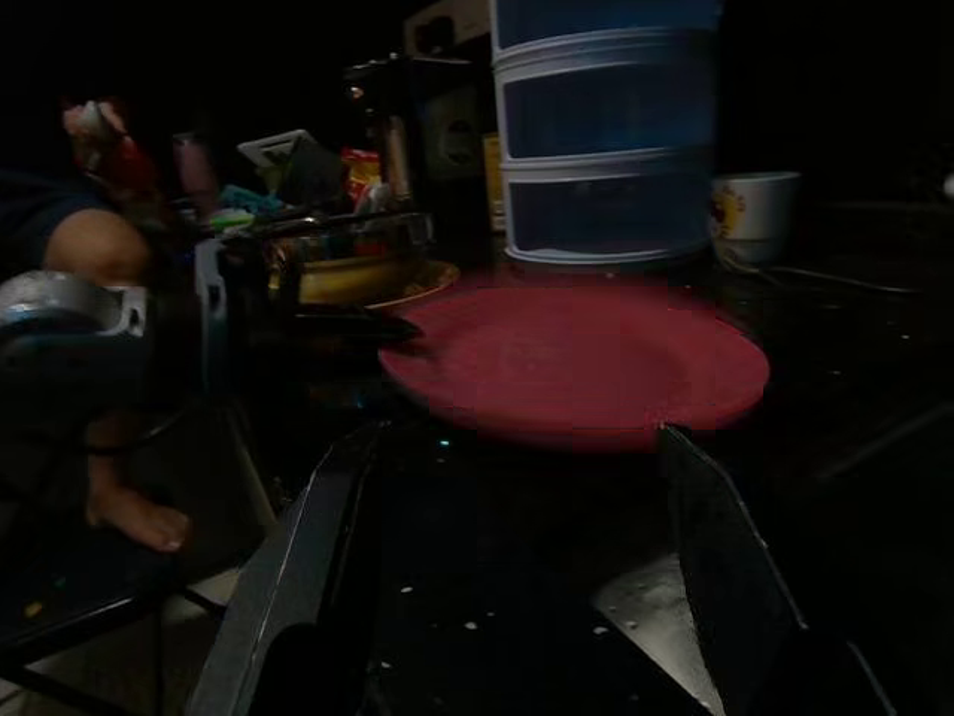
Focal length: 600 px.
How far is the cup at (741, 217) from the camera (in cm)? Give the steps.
Real size ≈ 7.5 cm
Opposite edges: (710, 217), (790, 217)
Apparent size = 790 − 710 = 80 px
Depth = focal length × real size / apparent size = 600 × 7.5 / 80 = 56.2 cm
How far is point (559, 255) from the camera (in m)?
0.639
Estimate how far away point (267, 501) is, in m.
0.270
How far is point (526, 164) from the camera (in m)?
0.628
